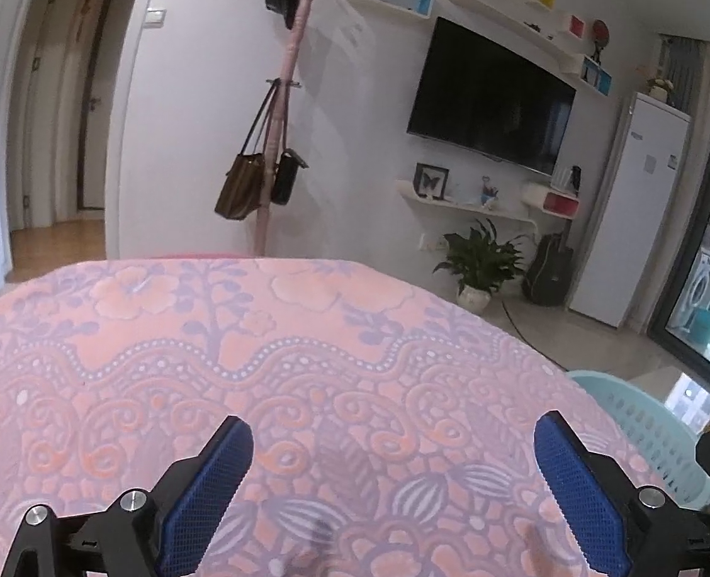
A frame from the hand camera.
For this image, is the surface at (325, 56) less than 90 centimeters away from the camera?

No.

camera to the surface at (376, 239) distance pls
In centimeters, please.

Approx. 202.8 centimeters.

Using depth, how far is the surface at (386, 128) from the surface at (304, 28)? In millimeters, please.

Approx. 679 millimeters.

